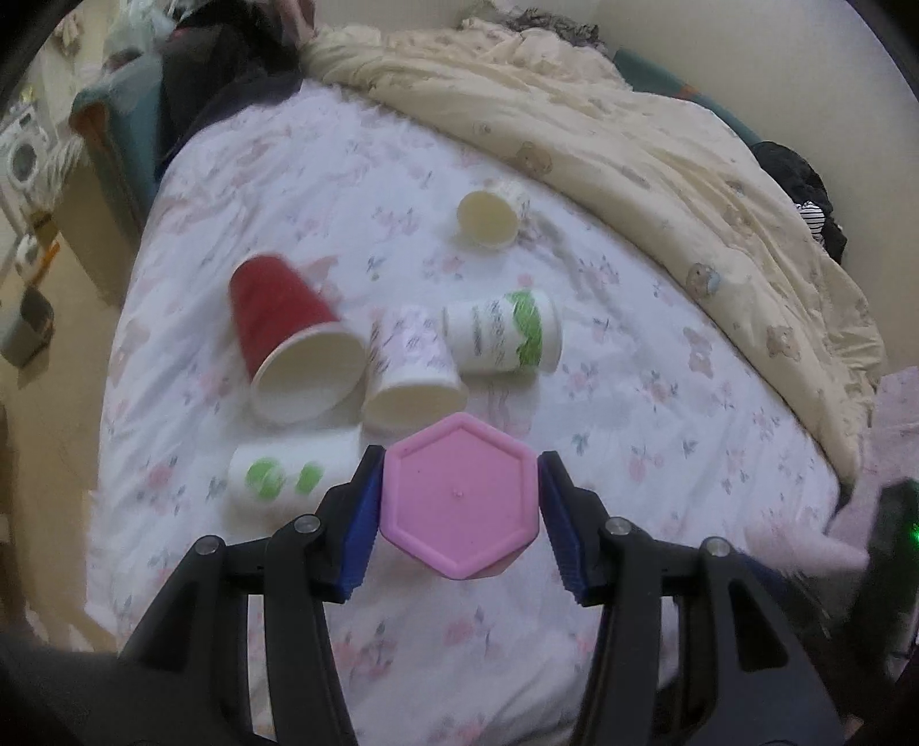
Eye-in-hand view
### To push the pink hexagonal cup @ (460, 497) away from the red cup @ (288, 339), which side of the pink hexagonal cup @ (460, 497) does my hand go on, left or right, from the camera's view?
left

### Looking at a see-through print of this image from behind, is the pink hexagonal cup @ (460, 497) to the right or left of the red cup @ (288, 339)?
left

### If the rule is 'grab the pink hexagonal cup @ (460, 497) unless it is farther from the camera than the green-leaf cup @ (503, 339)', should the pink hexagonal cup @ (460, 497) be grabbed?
yes

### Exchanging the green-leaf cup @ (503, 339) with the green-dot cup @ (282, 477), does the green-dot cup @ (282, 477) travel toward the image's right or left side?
right

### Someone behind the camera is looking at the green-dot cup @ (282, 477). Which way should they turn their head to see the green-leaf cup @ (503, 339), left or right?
right

